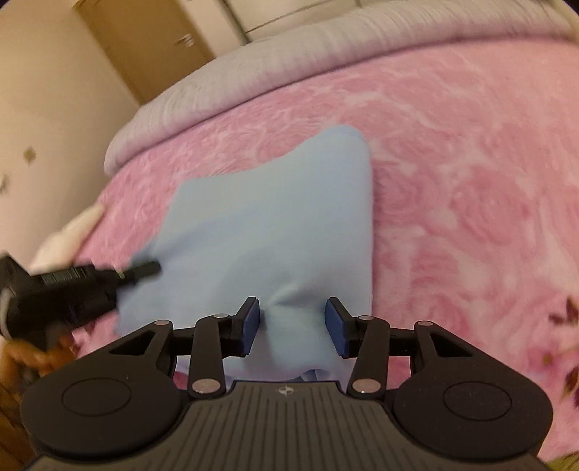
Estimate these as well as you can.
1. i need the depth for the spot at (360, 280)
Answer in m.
around 0.159 m
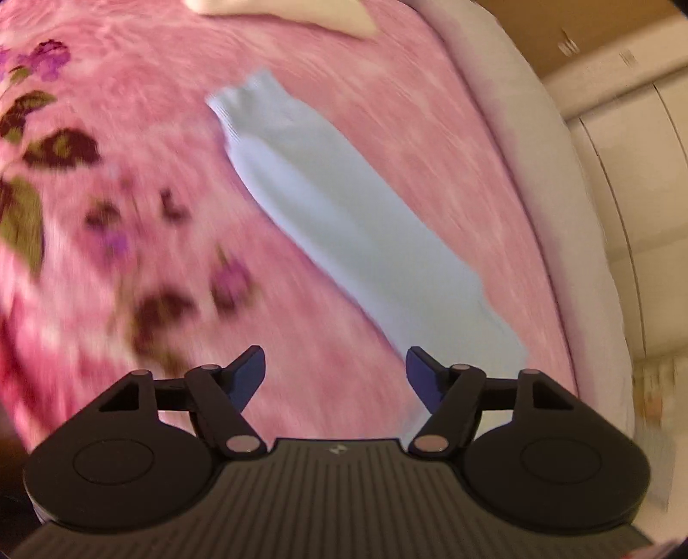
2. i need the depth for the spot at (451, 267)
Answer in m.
around 0.375 m
